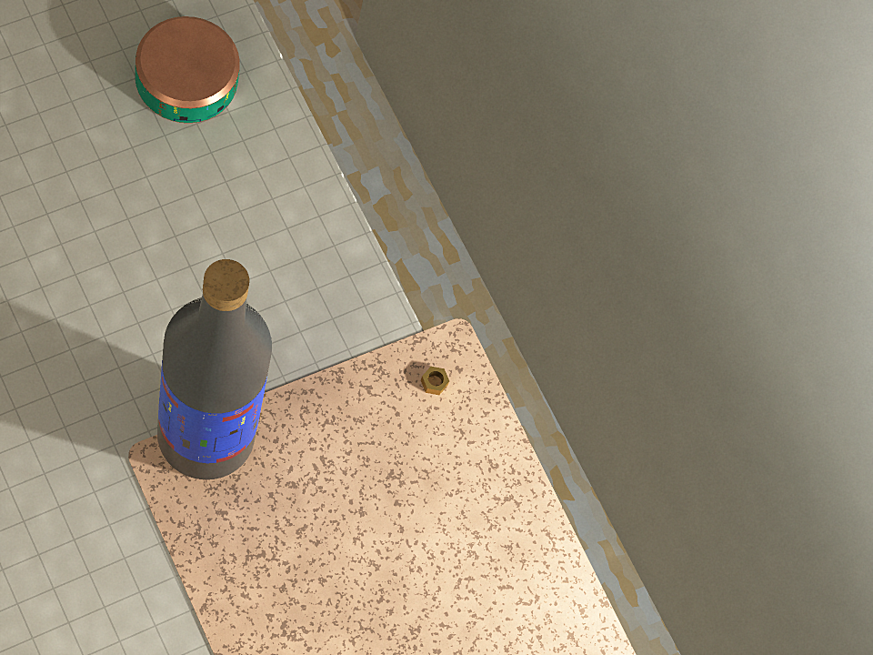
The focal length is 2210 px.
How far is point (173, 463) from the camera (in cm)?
169.9
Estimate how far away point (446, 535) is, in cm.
171.7
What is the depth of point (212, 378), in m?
1.525
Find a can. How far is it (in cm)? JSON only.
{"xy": [186, 69], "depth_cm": 180.2}
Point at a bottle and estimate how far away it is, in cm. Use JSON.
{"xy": [213, 377], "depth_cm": 152.4}
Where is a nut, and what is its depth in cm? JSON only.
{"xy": [438, 374], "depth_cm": 176.2}
